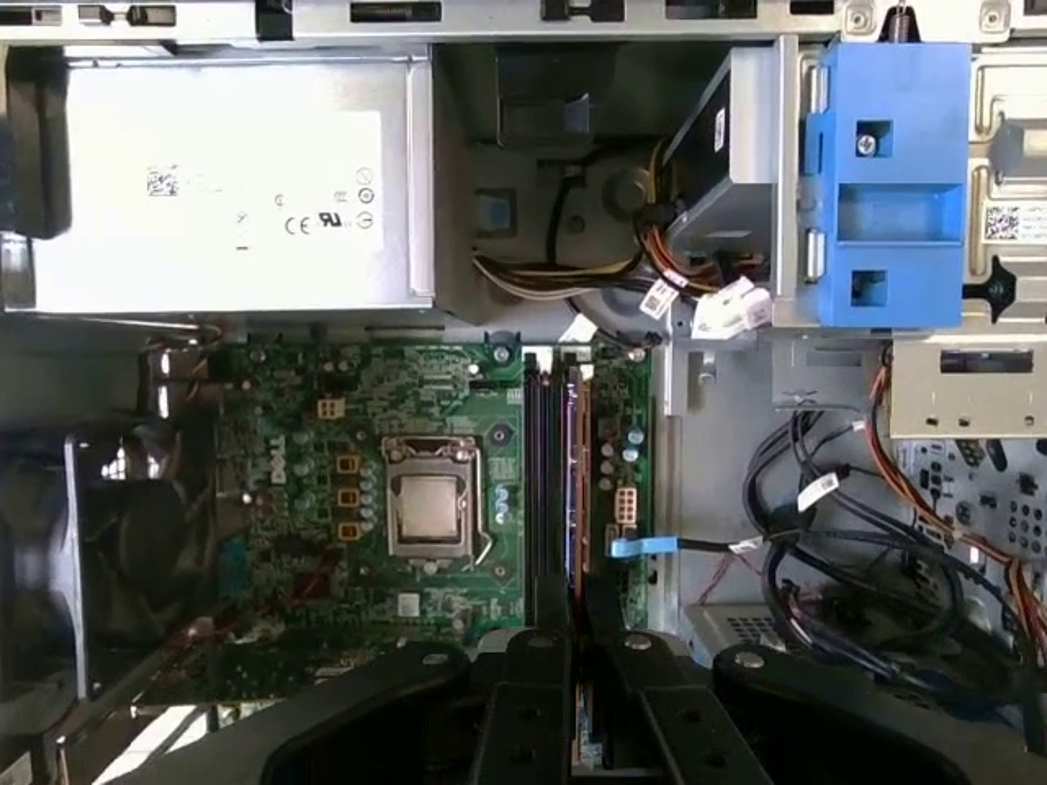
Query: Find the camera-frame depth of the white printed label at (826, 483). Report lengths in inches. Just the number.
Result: 12.8
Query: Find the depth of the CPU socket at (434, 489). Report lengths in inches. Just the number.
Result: 13.7
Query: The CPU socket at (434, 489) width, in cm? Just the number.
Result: 4.9
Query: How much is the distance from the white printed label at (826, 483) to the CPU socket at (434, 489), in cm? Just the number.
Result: 20.2
